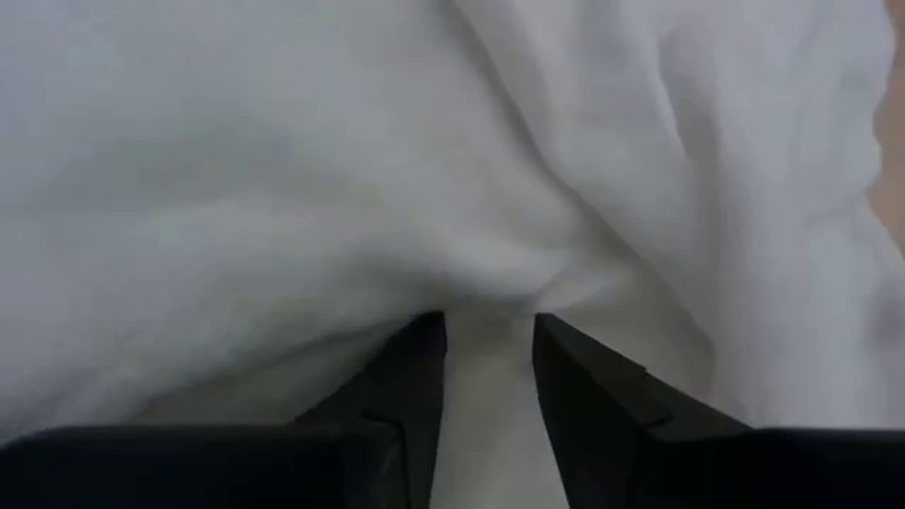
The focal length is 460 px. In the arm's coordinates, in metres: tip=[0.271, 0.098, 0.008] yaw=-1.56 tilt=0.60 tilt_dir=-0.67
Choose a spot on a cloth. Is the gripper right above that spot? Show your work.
Cloth: at (303, 170)
Spot straight below the gripper: (491, 337)
Error right in the picture ≈ -0.047 m
Error up in the picture ≈ 0.036 m
Picture right, in the arm's axes = (cos(yaw), sin(yaw)) = (cos(-1.56), sin(-1.56)) = (0.011, -1.000)
Picture up, in the arm's axes = (-sin(yaw), cos(yaw)) = (1.000, 0.011)
Move = error right · picture right + error up · picture up = -0.047 · (0.011, -1.000) + 0.036 · (1.000, 0.011) = (0.035, 0.047) m
Target = tip + move = (0.271, 0.098) + (0.035, 0.047) = (0.306, 0.145) m
Length of the move = √(0.035² + 0.047²) = 0.059 m
Lined up (within 0.02 m)? 0.059 ≥ 0.02, so no
